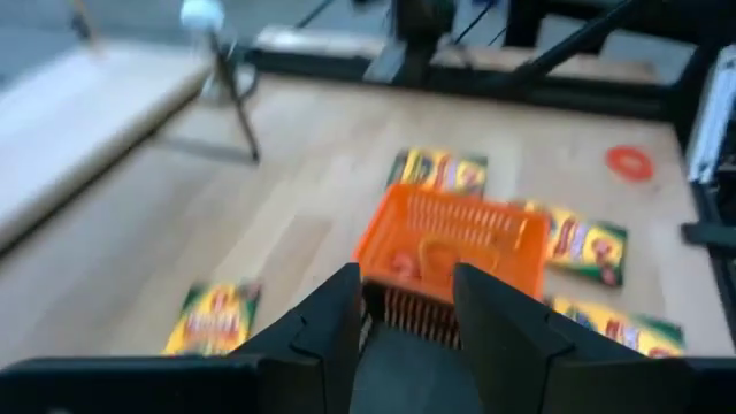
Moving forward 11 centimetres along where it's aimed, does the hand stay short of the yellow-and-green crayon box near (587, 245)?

Yes.

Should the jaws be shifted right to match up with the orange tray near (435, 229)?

Yes.

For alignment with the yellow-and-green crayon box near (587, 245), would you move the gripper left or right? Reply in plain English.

To reach the yellow-and-green crayon box near (587, 245), the hand has to go right.

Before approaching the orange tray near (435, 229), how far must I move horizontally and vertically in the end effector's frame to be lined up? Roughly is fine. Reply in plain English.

The in-plane displacement from the gripper axis to the orange tray near (435, 229) amounts to 6 centimetres to the right and 10 centimetres down.

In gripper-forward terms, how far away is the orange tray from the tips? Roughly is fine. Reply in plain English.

Depth-wise, along the approach, the orange tray lies in front of the fingers by 27 centimetres.

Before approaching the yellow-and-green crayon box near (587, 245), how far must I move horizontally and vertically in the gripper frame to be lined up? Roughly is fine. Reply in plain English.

The in-plane displacement from the gripper axis to the yellow-and-green crayon box near (587, 245) amounts to 20 centimetres to the right and 10 centimetres down.

